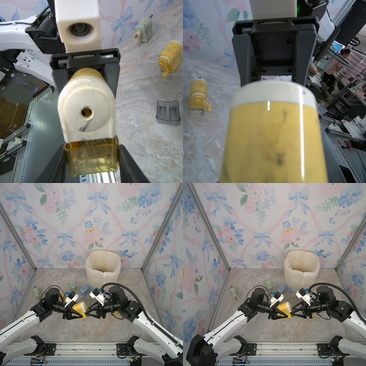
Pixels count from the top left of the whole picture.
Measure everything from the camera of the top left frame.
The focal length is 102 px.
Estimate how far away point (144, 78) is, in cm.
42.4
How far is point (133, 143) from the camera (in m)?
0.332
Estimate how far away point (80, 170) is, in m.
0.086
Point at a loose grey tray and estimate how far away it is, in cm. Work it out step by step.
Location: (168, 113)
Edge pixels: (168, 124), (168, 101)
Apparent size = 124 - 101 = 23 px
Real size ≈ 6.9 cm
Distance from the camera = focal length × real size / apparent size = 102 × 6.9 / 23 = 30.6 cm
